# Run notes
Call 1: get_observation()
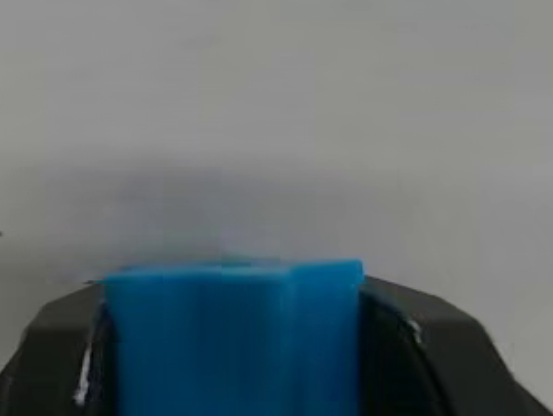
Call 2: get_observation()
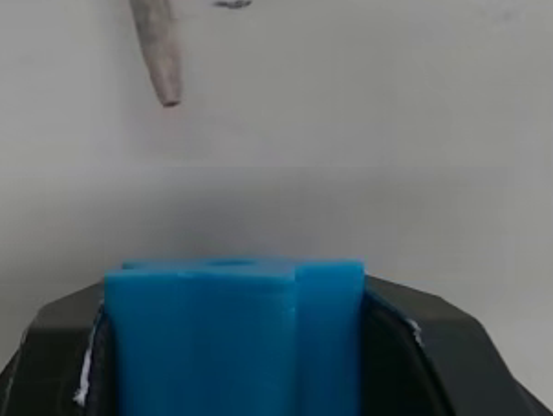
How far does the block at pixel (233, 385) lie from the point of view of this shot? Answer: Somewhere near 8.0 centimetres.
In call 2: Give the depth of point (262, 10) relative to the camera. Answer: Roughly 11.8 centimetres from the viewpoint.
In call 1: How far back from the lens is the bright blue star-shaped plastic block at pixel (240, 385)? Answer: Somewhere near 8.1 centimetres.
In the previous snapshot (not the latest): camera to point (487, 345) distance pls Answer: Point (487, 345) sits about 7.6 centimetres away.
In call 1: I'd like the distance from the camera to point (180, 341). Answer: Maybe 8.2 centimetres.
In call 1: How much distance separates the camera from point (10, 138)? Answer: That's 9.8 centimetres.
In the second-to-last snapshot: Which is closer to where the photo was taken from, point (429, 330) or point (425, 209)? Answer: It's point (429, 330).
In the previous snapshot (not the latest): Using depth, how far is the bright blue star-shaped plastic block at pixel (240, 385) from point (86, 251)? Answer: Approximately 3.3 centimetres.
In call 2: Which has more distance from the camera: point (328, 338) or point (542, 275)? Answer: Point (542, 275) is farther.
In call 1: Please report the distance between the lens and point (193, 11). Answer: It's 10.7 centimetres away.
